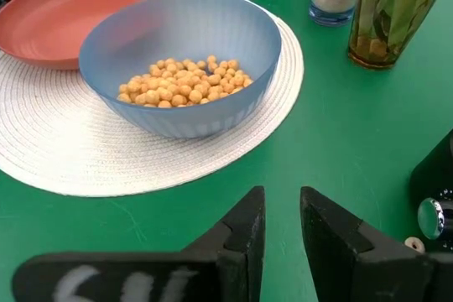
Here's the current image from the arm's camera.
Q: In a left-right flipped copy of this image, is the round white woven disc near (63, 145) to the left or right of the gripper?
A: right
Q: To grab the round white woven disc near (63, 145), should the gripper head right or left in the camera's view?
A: left
